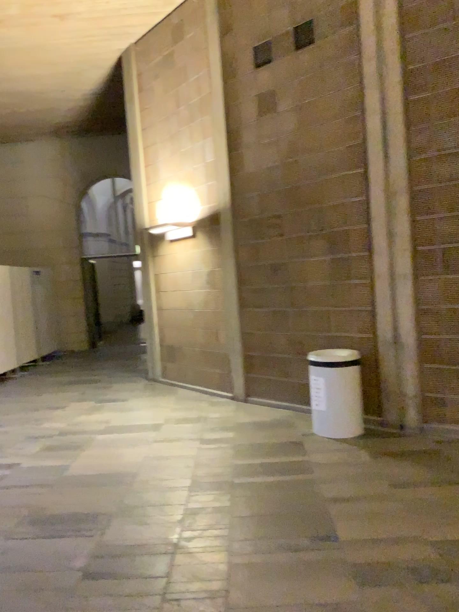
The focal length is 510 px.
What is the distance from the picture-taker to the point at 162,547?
2801mm

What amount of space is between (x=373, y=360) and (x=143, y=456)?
7.31ft

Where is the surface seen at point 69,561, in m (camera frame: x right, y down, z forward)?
(-0.85, 1.40, 2.71)

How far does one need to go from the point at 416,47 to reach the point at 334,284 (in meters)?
2.13

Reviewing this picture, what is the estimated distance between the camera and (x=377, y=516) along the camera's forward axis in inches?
117

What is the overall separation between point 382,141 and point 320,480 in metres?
2.88

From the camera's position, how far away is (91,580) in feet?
8.31

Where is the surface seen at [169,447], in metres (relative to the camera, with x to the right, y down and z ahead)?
(-0.51, 1.29, 4.44)

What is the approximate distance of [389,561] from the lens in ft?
8.26

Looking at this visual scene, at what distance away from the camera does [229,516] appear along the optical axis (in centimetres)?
310

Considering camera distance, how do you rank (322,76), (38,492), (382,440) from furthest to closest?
(322,76) > (382,440) > (38,492)

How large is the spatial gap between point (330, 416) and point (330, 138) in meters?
2.57

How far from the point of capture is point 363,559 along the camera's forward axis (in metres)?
2.55

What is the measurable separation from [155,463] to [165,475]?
10.8 inches

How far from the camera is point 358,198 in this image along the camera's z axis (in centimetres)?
469

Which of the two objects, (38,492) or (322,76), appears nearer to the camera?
(38,492)

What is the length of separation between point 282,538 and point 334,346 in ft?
7.89

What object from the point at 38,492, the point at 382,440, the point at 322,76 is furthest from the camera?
the point at 322,76

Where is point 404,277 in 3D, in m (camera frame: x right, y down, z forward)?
(1.52, -0.19, 4.41)

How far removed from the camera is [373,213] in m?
4.57

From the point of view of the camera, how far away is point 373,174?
454cm

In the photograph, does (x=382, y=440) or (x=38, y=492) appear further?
(x=382, y=440)
